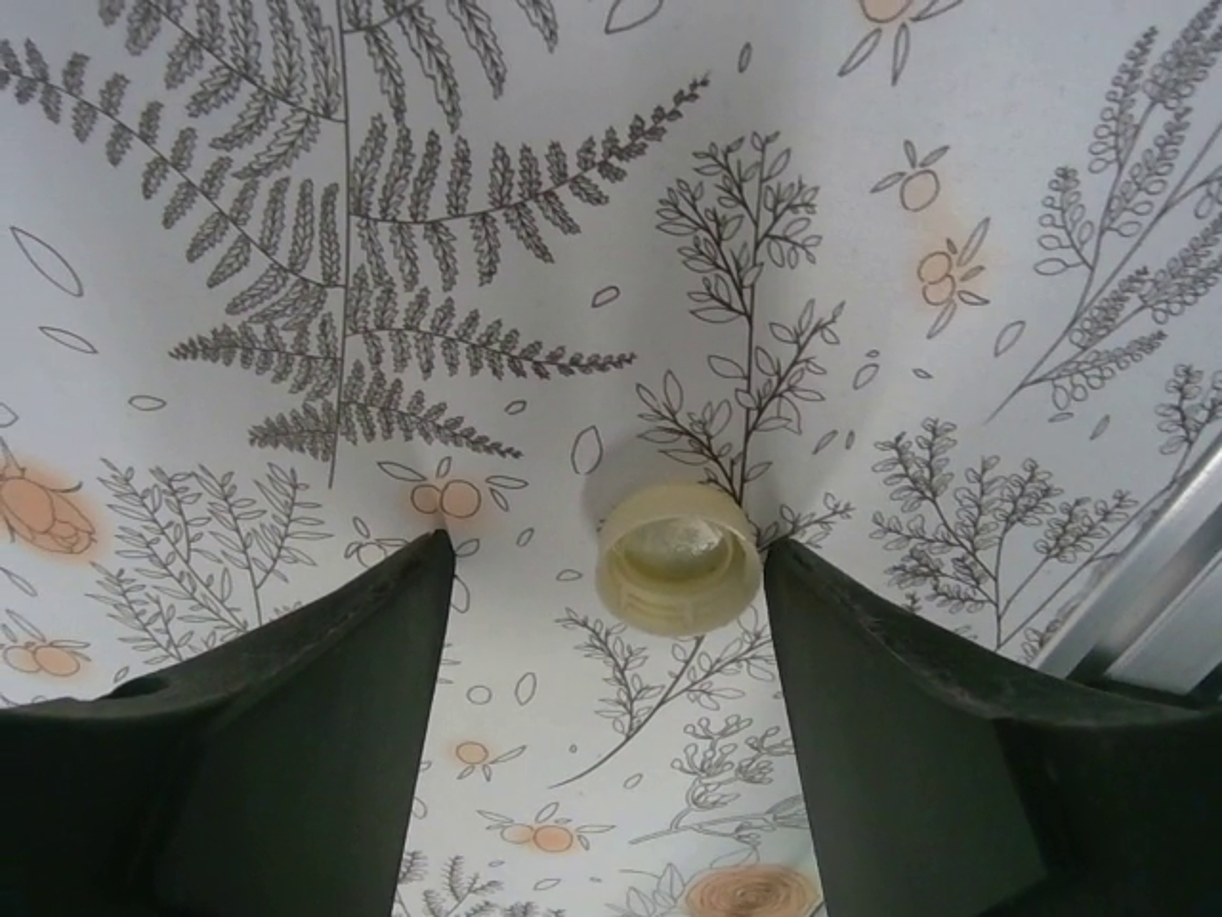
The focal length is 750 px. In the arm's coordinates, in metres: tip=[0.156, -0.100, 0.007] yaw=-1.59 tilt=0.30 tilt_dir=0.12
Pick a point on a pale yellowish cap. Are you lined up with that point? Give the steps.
Pale yellowish cap: at (673, 558)
Where the gripper would land: (605, 552)
Offset right in the image ≈ 0.013 m
Offset up in the image ≈ -0.001 m
Image right, in the arm's axes = (cos(yaw), sin(yaw)) = (cos(-1.59), sin(-1.59)) = (-0.019, -1.000)
Image up, in the arm's axes = (-sin(yaw), cos(yaw)) = (1.000, -0.019)
Move = offset right × image right + offset up × image up = 0.013 × (-0.019, -1.000) + (-0.001) × (1.000, -0.019) = (-0.001, -0.013) m
Target = tip + move = (0.156, -0.100) + (-0.001, -0.013) = (0.155, -0.113) m
Distance to move = √((-0.001)² + (-0.013)²) = 0.013 m
Lined up (within 0.02 m)? 0.013 < 0.02, so yes
